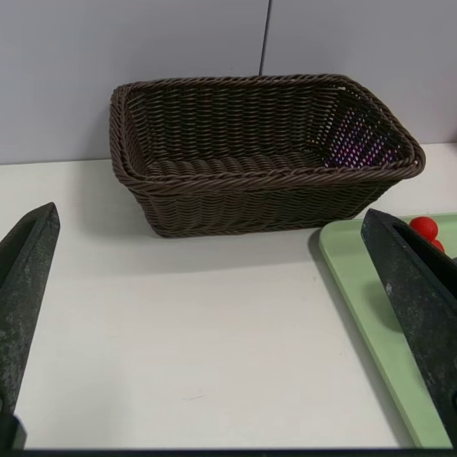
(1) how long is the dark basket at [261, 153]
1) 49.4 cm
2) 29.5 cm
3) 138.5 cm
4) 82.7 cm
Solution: 2
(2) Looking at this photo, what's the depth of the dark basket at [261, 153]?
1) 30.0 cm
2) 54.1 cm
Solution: 2
